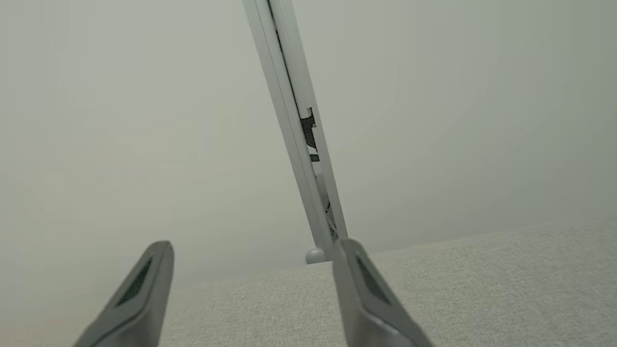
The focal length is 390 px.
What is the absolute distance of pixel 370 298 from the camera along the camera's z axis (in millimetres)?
85

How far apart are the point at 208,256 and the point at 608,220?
2.039ft

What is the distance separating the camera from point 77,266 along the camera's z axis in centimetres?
79.0

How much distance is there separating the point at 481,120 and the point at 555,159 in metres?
0.138

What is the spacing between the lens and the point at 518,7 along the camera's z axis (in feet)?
2.078

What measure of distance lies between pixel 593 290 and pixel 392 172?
41.6 centimetres

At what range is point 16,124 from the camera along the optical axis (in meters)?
0.699

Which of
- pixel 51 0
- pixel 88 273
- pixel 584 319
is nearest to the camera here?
pixel 584 319

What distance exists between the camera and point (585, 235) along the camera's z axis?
1.327 ft

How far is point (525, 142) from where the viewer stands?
2.272ft

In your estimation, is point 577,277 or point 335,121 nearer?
point 577,277

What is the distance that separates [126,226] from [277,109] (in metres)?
0.393

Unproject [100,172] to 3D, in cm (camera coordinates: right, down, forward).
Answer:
(-40.8, -0.5, 72.6)

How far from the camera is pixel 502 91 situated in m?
0.670

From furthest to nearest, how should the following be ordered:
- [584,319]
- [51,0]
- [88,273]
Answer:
[88,273] → [51,0] → [584,319]

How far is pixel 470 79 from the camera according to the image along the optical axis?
0.667 metres

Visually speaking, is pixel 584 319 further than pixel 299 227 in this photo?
No

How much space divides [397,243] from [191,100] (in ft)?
1.502

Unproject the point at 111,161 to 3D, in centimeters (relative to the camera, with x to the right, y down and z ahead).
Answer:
(-38.1, -2.7, 71.9)

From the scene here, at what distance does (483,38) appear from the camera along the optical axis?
2.127 ft

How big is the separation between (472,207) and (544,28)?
29.0 cm

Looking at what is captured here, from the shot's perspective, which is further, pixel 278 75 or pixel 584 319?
pixel 278 75

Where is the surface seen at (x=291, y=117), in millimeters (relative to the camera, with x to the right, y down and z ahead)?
(-32, -97, 695)
